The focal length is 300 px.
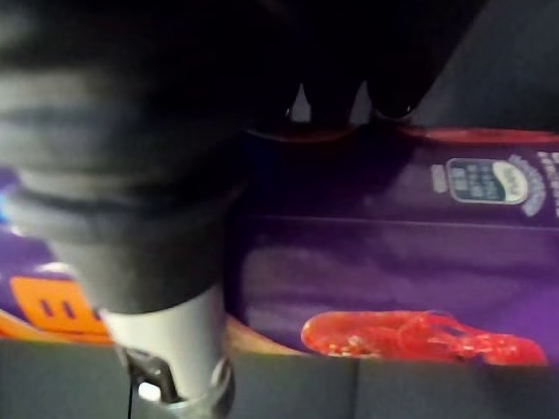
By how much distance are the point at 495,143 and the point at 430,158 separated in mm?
18

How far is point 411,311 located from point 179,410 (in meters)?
0.06

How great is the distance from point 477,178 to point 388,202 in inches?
0.95

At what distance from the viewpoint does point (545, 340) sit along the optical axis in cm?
7.5

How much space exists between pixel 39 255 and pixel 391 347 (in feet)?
0.30

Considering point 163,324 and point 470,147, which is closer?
point 163,324

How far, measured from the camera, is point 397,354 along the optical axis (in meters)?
0.08

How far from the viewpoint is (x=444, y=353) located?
0.08 metres

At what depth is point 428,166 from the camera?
0.08 metres

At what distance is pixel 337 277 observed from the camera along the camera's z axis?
0.238 feet

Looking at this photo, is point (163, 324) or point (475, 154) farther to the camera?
point (475, 154)

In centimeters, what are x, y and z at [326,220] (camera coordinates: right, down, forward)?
(1.1, 0.3, 7.2)

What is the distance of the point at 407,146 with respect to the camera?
0.08 m

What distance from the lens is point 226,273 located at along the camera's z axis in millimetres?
73

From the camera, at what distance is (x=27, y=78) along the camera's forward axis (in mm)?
40

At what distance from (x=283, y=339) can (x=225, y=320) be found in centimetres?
1.6

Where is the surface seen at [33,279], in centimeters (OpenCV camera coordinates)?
(-6.0, 1.7, 7.2)

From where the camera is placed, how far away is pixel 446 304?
0.239 ft

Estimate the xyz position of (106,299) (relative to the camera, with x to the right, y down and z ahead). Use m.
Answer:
(-0.034, 0.018, 0.058)
